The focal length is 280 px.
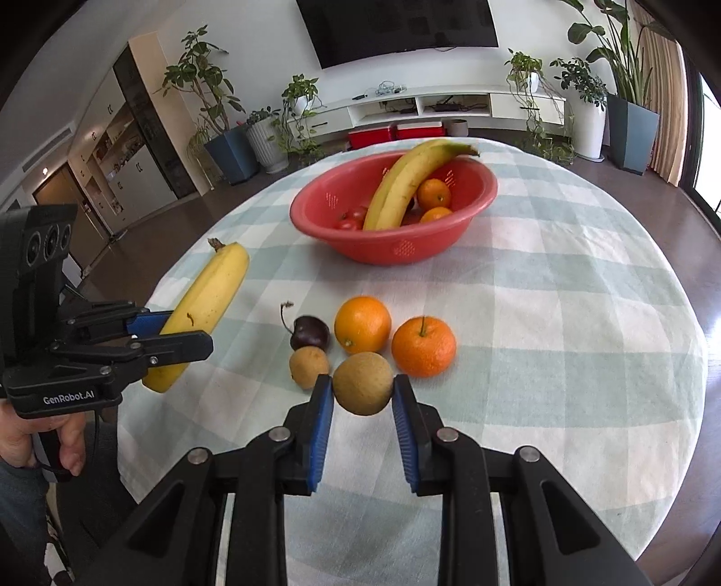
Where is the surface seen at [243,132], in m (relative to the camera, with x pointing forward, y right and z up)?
(1.900, -1.053, 1.603)

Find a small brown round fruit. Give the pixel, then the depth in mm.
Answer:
[363, 390], 108 mm

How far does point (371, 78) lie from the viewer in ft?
5.135

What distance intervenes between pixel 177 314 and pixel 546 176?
454 mm

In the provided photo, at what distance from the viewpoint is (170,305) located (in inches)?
12.24

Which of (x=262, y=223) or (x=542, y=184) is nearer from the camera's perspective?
(x=542, y=184)

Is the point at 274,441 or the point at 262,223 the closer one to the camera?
the point at 274,441

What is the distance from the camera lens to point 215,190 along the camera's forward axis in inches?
95.80

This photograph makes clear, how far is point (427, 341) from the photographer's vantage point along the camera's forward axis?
0.156 meters

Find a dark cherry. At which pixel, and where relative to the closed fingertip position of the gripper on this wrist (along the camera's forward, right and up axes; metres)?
[309, 332], offset (0.064, -0.038, 0.022)

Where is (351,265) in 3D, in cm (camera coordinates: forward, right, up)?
(25.9, -1.0, 4.5)

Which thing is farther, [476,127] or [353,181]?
[476,127]

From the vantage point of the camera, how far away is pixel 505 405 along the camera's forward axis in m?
0.144

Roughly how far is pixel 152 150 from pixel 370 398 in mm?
3703

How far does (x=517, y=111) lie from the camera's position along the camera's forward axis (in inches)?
47.43

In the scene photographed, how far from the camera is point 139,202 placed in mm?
2777

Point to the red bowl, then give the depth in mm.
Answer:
(397, 253), 213 mm

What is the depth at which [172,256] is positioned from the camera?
5.697 ft

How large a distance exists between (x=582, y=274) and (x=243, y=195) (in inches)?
92.33

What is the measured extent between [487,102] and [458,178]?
1942 millimetres
